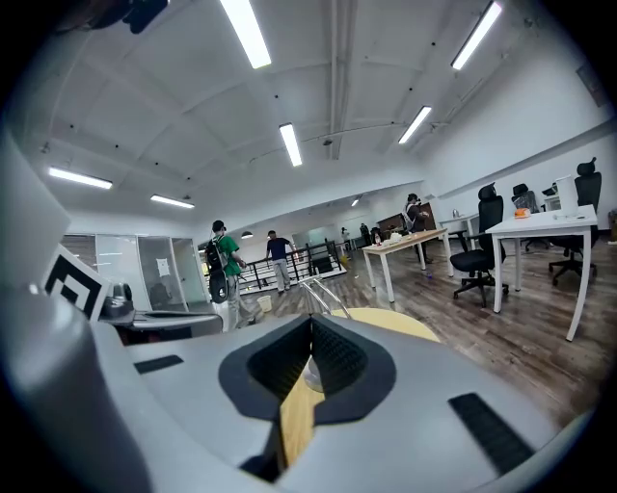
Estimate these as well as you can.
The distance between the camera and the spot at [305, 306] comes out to two hundred forty-six centimetres.
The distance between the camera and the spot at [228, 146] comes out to two hundred eighty centimetres.
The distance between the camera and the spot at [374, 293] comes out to two hundred twenty centimetres.
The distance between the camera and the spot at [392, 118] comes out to two hundred fifty-two centimetres.
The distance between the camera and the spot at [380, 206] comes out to five hundred forty-five centimetres.
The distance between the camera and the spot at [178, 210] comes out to three hundred ninety-three centimetres.
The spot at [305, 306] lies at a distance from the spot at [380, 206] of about four hundred ninety-three centimetres.
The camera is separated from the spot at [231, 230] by four hundred thirty-nine centimetres.
